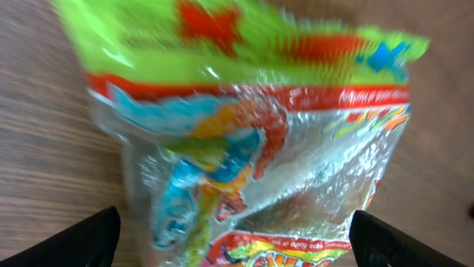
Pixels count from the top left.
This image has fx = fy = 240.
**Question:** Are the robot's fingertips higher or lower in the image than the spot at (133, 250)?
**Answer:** Higher.

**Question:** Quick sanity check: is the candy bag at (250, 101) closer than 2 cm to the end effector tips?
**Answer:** No.

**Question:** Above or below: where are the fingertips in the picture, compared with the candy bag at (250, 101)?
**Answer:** Below.

